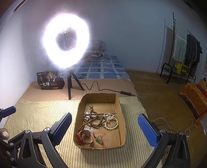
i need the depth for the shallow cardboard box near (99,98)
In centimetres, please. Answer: Roughly 41.8 cm from the viewpoint.
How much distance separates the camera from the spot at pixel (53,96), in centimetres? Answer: Estimated at 47.4 cm.
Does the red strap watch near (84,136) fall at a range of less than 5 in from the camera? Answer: nope
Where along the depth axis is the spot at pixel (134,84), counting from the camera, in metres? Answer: Looks like 1.257 m.
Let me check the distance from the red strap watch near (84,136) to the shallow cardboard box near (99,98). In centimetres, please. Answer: About 21.4 cm.
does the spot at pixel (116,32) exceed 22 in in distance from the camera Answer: yep
